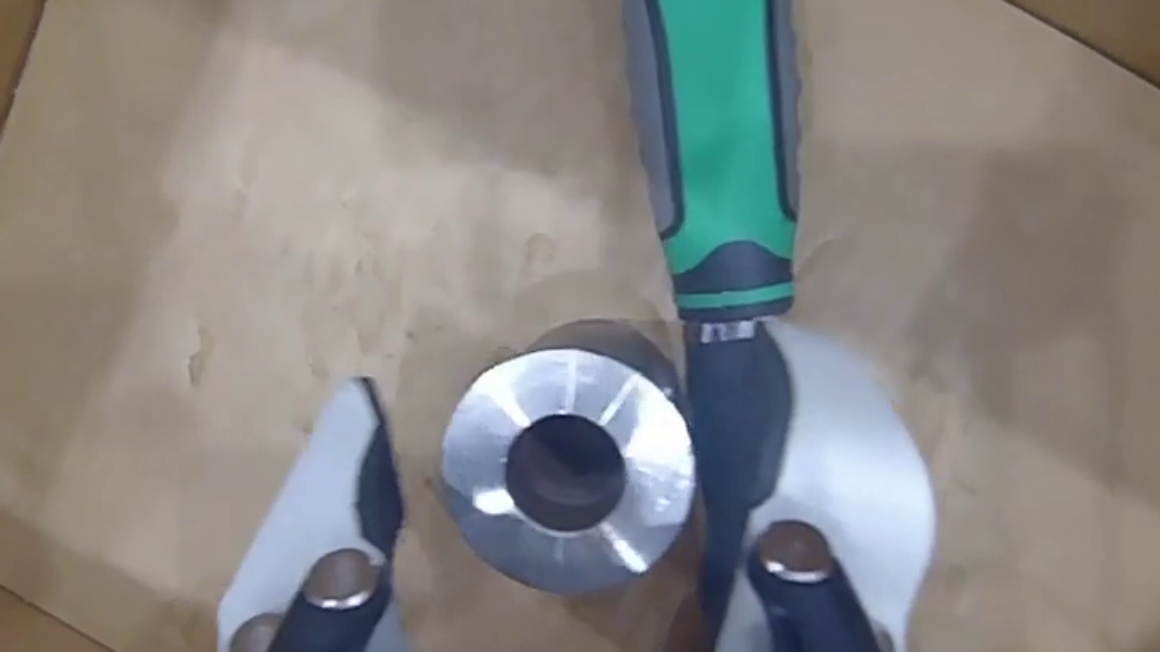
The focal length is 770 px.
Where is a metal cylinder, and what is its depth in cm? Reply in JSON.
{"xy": [567, 445], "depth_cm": 12.9}
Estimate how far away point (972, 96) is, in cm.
14.7
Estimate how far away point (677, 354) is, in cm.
16.1
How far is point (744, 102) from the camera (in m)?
0.130
